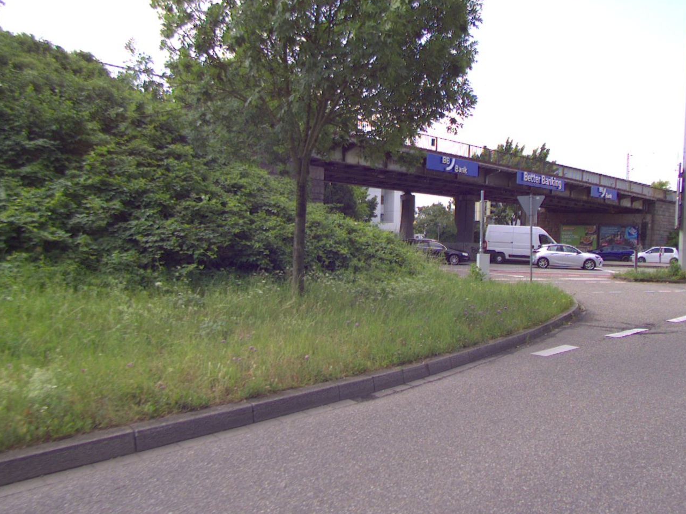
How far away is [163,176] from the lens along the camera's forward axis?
13.6 metres

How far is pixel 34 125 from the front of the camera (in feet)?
40.2

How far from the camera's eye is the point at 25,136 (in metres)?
12.2

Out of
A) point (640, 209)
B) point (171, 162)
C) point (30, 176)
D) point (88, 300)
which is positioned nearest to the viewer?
point (88, 300)

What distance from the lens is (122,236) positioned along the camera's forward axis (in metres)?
10.0

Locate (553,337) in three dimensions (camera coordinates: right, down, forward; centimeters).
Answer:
(360, 132, 908)

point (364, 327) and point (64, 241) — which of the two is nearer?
point (364, 327)

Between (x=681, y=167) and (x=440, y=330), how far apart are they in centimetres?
1894

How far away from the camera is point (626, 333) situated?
9.51m

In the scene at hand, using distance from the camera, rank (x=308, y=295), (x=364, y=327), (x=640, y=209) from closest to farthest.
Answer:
(x=364, y=327) < (x=308, y=295) < (x=640, y=209)

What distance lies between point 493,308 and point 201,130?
6102 millimetres

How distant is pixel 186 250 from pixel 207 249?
1540 millimetres

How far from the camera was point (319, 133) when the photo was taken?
1241 cm

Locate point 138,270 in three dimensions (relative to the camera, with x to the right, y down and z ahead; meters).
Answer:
(-3.78, 0.24, 9.90)

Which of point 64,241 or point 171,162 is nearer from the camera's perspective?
point 64,241

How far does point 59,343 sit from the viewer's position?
5.87m

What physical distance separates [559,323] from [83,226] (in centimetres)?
947

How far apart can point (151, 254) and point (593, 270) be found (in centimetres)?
2476

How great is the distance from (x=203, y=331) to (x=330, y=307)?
308 centimetres

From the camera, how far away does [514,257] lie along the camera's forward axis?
112ft

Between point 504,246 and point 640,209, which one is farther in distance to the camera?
point 640,209

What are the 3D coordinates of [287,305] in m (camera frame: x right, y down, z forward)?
(-0.96, 0.82, 9.28)

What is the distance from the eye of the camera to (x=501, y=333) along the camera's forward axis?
833cm
